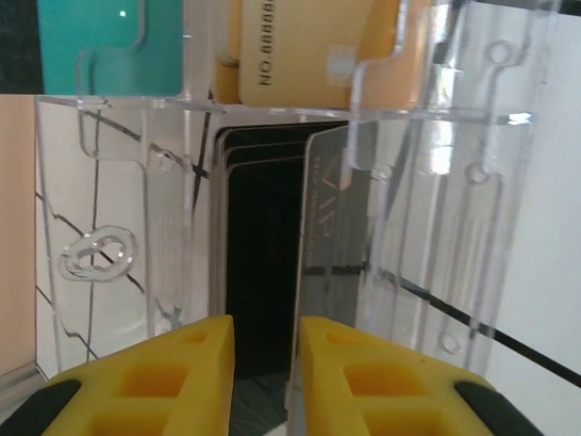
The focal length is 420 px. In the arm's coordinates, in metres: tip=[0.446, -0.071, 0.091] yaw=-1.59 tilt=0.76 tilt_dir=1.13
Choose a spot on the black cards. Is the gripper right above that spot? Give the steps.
Black cards: pixel (263, 245)
Spot straight below the gripper: (332, 296)
Gap right in the image ~ -0.011 m
Gap up in the image ~ 0.016 m
Image right, in the arm's axes = (cos(yaw), sin(yaw)) = (cos(-1.59), sin(-1.59)) = (-0.019, -1.000)
Image up, in the arm's axes = (-sin(yaw), cos(yaw)) = (1.000, -0.019)
Move = gap right * image right + gap up * image up = -0.011 * (-0.019, -1.000) + 0.016 * (1.000, -0.019) = (0.016, 0.011) m
Goal = tip + move = (0.446, -0.071) + (0.016, 0.011) = (0.462, -0.060) m
Distance to move = sqrt(0.016**2 + 0.011**2) = 0.019 m
Lined up (within 0.02 m)? 0.019 < 0.02, so yes
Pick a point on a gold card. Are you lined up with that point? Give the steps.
Gold card: pixel (316, 20)
Spot straight below the gripper: (332, 296)
Gap right in the image ~ -0.001 m
Gap up in the image ~ 0.070 m
Image right, in the arm's axes = (cos(yaw), sin(yaw)) = (cos(-1.59), sin(-1.59)) = (-0.019, -1.000)
Image up, in the arm's axes = (-sin(yaw), cos(yaw)) = (1.000, -0.019)
Move = gap right * image right + gap up * image up = -0.001 * (-0.019, -1.000) + 0.070 * (1.000, -0.019) = (0.070, 0.000) m
Goal = tip + move = (0.446, -0.071) + (0.070, 0.000) = (0.516, -0.071) m
Distance to move = sqrt(0.070**2 + 0.000**2) = 0.070 m
Lined up (within 0.02 m)? 0.070 >= 0.02, so no
